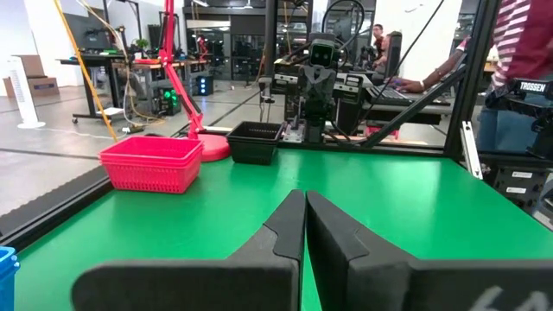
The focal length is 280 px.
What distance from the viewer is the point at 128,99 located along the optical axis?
4.160 metres

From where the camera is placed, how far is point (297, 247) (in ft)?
0.212

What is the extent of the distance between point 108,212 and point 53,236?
0.235 ft

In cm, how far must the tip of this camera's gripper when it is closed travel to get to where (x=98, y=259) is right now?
33.0

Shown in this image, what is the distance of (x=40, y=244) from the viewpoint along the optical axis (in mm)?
353

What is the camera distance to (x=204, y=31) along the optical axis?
5069 millimetres

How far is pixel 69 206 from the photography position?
415 millimetres

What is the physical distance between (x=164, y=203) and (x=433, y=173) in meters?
0.554

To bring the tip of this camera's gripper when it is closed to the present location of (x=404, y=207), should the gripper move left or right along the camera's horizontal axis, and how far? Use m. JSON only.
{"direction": "right", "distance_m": 0.203}

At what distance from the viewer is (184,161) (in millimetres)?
462

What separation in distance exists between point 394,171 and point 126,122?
4.052 m

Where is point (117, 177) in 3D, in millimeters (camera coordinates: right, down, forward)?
(-278, 33, 480)

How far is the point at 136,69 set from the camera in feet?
13.515

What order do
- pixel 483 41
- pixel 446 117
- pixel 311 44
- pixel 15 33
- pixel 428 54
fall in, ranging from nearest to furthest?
1. pixel 311 44
2. pixel 483 41
3. pixel 446 117
4. pixel 428 54
5. pixel 15 33

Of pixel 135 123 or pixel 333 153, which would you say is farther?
pixel 135 123

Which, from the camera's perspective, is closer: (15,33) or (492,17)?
(492,17)

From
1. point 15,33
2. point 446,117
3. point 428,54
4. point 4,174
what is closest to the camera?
point 446,117

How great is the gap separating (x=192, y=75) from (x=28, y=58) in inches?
97.72

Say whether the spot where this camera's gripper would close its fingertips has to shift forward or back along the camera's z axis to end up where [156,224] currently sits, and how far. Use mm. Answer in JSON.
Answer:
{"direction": "forward", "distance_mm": 293}

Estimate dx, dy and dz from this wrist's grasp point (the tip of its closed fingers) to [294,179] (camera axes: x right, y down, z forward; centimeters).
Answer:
(2.1, 2.4, 45.8)

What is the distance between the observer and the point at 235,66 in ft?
17.408

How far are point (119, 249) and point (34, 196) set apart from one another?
7.613 ft

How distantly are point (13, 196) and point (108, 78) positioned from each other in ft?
8.403

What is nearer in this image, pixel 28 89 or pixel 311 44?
pixel 311 44

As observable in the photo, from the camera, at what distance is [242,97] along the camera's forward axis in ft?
18.393

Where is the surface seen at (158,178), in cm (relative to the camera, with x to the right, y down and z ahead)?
(-20.5, 3.4, 47.5)

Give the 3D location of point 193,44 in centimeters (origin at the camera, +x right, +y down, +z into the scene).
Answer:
(-157.5, -210.9, 516.7)
